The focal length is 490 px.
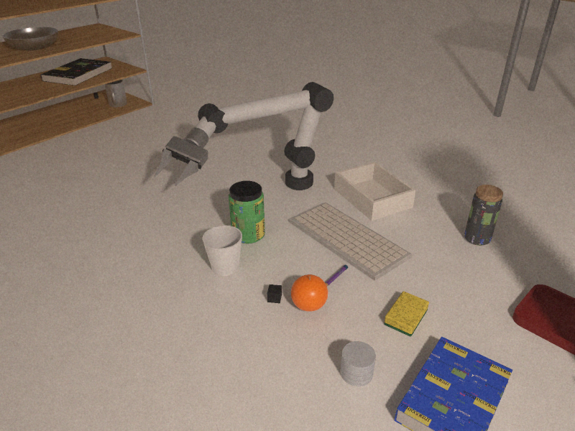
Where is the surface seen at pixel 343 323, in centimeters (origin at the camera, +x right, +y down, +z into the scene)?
(11.3, 22.0, 98.8)

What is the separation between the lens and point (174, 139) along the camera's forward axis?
127.3 centimetres

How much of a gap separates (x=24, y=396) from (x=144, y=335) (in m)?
0.22

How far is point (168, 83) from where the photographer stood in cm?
221.6

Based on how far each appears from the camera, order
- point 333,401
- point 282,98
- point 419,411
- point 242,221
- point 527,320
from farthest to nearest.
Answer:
1. point 282,98
2. point 242,221
3. point 527,320
4. point 333,401
5. point 419,411

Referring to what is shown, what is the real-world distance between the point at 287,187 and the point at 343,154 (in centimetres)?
28.2

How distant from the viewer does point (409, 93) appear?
209.2cm

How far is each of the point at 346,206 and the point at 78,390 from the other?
800mm

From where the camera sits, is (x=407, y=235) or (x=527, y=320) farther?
(x=407, y=235)

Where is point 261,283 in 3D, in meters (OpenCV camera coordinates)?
(-0.057, 0.152, 1.090)

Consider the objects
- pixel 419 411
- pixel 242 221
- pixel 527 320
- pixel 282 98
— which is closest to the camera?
pixel 419 411

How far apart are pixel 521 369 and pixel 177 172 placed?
1.08 m

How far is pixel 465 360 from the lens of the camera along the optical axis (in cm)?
86.8

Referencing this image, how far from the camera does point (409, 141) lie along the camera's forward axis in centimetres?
169.5

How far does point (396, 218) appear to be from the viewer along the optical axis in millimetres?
1301

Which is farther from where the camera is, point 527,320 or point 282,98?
point 282,98

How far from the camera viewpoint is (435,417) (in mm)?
774

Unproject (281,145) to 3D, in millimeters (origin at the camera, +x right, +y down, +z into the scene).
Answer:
(-21, -242, 1676)

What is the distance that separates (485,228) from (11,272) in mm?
1119

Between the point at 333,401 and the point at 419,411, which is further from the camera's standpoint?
the point at 333,401

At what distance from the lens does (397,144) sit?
1.68 meters

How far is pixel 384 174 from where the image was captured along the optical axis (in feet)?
4.63

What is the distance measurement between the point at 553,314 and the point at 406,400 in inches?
16.47
